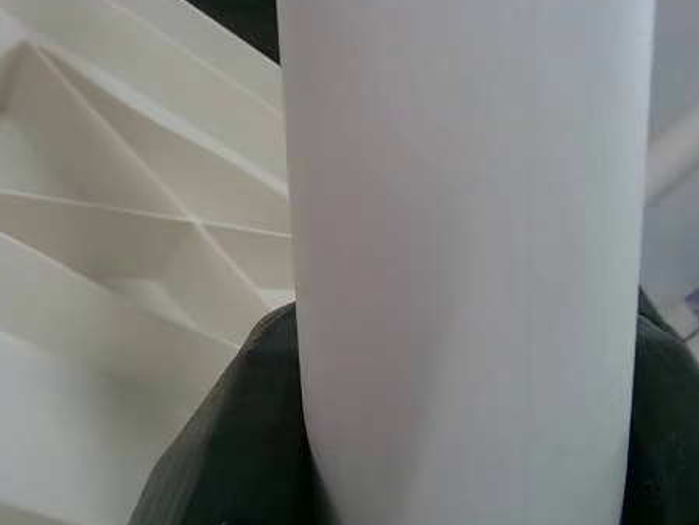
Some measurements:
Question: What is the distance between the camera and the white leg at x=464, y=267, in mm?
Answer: 54 millimeters

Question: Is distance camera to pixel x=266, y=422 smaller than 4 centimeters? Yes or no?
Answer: no

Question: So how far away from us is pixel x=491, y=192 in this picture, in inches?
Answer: 2.1 inches

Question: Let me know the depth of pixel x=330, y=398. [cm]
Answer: 6.0 centimeters

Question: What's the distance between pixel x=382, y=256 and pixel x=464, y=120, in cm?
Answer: 1.3 centimeters

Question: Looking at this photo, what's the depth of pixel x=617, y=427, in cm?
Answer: 5.8 centimeters

